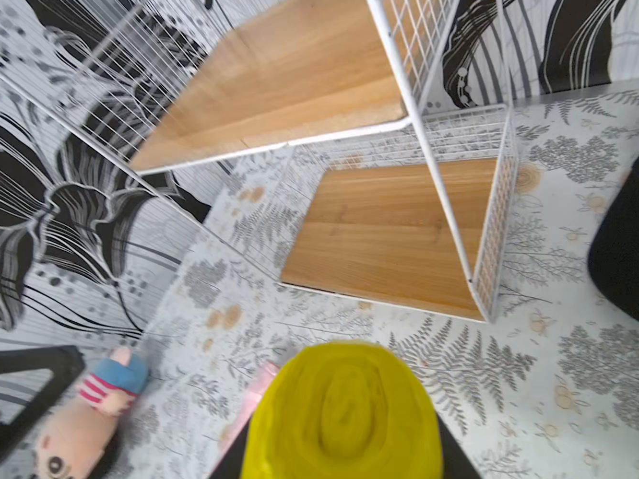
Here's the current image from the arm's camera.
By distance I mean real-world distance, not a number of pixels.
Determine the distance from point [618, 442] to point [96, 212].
76.3cm
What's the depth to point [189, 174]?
74.3cm
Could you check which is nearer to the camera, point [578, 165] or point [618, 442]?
point [618, 442]
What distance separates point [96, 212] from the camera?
62.1cm
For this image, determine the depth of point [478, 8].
37.1cm
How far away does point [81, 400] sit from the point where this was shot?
49.8cm
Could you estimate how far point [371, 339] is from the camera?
36.6cm
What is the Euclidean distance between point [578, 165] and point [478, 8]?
21.0cm
